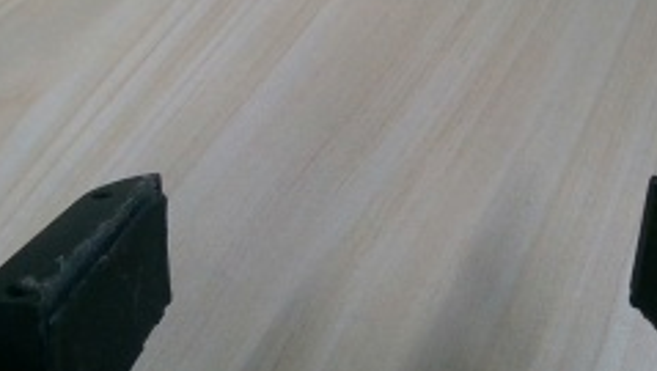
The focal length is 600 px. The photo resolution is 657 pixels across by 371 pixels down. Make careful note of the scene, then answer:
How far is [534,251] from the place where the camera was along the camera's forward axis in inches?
5.58

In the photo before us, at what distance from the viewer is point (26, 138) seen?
15.4 cm

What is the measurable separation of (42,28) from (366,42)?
0.305 ft

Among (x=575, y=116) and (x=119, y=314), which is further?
(x=575, y=116)

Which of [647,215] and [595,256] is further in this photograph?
[595,256]

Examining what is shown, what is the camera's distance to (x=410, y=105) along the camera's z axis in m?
0.161

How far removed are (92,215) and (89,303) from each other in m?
0.013

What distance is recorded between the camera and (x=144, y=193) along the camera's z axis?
0.084 meters

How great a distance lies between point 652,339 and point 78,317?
4.81 inches

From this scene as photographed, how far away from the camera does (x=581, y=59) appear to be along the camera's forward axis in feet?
0.554

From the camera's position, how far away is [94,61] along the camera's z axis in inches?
6.52

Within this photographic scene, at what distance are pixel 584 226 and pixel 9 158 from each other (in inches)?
5.68

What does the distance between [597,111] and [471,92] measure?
0.035 meters

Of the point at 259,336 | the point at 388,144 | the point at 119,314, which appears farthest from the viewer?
the point at 388,144

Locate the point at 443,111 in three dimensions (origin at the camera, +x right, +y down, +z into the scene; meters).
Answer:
(0.031, -0.020, 0.160)

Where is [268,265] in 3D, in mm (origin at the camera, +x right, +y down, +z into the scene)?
(-14, 18, 140)

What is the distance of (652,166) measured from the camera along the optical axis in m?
0.153

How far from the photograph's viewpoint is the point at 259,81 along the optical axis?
0.536 feet

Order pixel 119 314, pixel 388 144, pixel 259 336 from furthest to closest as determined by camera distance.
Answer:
pixel 388 144 > pixel 259 336 > pixel 119 314

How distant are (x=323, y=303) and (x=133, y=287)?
0.063m

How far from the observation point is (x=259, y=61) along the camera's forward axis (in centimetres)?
16.7

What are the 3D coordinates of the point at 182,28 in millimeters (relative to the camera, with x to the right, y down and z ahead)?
(-42, -45, 171)

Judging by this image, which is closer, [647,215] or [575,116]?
[647,215]
